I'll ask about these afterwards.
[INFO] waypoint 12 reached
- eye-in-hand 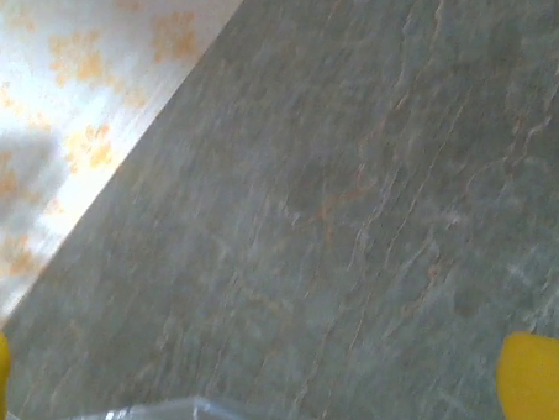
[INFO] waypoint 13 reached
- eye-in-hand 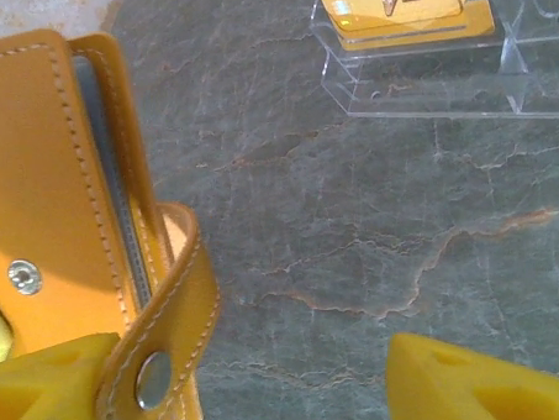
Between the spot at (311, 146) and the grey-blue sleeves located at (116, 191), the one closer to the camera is the grey-blue sleeves located at (116, 191).
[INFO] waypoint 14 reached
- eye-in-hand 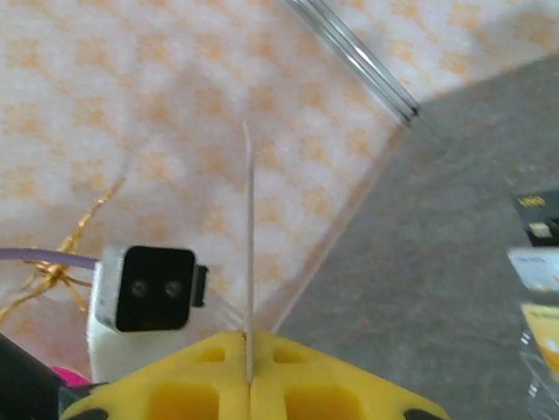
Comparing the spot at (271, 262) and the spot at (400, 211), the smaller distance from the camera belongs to the spot at (400, 211).
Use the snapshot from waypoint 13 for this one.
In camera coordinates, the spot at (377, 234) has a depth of 260 mm.
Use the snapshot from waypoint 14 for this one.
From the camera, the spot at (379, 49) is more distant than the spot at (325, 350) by 275 mm.
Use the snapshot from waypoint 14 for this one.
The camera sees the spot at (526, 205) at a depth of 316 mm.
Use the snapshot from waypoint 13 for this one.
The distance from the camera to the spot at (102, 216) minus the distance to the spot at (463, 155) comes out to -139 mm.
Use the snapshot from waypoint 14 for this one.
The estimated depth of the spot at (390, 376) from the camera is 470 mm.
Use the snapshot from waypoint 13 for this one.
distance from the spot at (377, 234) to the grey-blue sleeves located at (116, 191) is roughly 179 mm
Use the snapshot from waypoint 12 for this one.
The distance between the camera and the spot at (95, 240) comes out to 466 mm.
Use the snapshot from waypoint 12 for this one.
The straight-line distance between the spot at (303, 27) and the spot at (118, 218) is 243 mm.
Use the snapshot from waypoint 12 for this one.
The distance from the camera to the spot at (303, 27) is 397 mm.
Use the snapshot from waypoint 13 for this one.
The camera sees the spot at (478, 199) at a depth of 230 mm.
